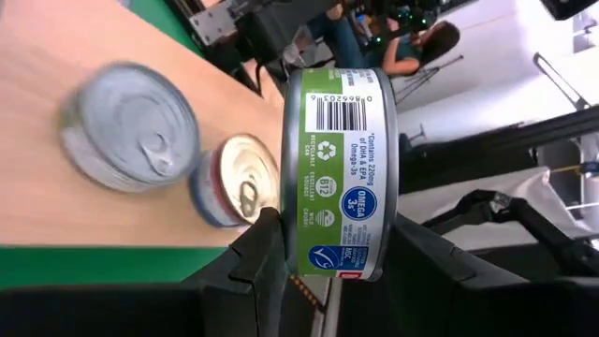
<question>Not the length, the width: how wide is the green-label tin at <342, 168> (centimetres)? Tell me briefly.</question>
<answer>3.3cm or so.</answer>
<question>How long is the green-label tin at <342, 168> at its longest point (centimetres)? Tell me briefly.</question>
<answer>6.7cm end to end.</answer>
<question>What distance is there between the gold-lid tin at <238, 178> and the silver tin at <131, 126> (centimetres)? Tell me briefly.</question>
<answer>Around 9.6cm.</answer>
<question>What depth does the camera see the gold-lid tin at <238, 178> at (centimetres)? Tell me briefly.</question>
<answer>Estimated at 26.6cm.</answer>
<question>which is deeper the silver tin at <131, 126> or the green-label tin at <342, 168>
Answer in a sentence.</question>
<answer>The silver tin is further away.</answer>
